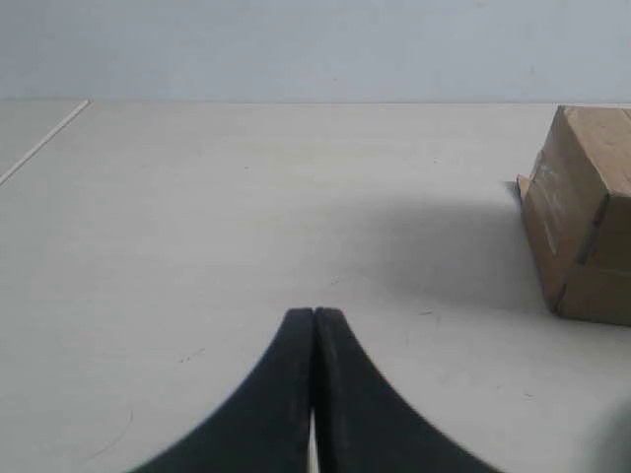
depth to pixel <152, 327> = 0.34 m
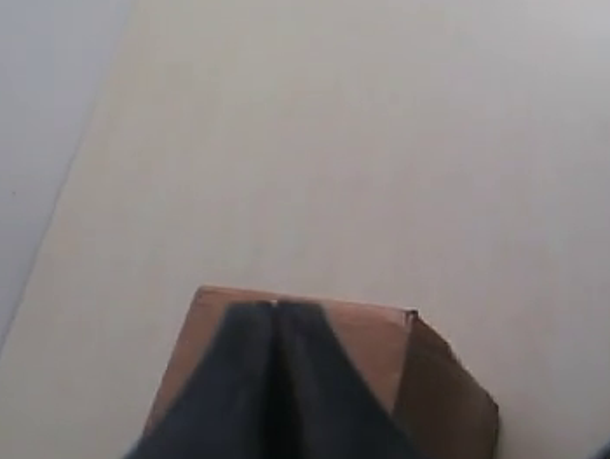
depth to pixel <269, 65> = 0.70 m
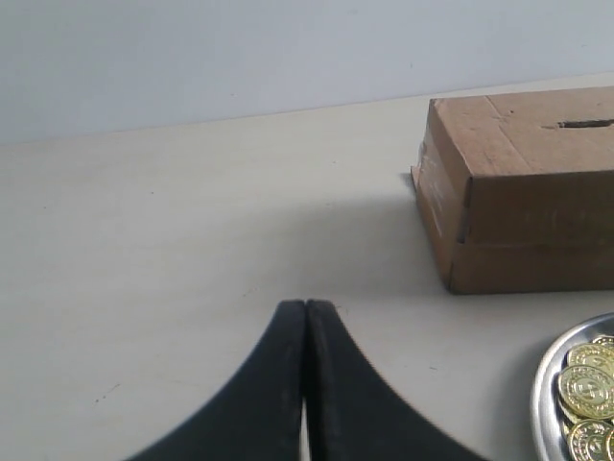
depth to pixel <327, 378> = 0.08 m
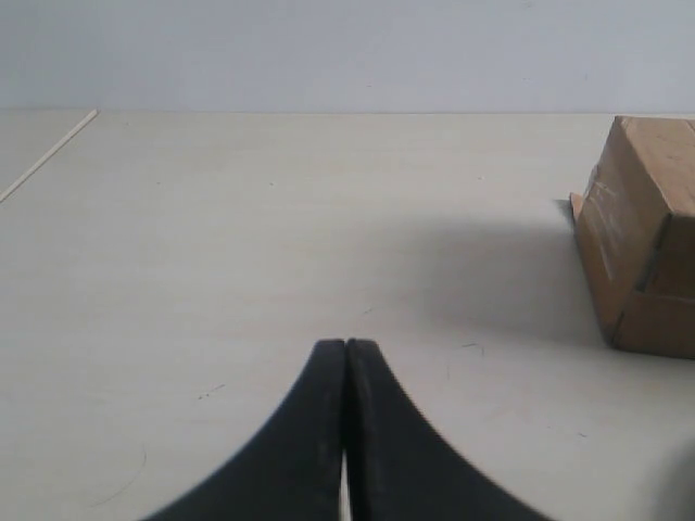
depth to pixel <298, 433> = 0.08 m
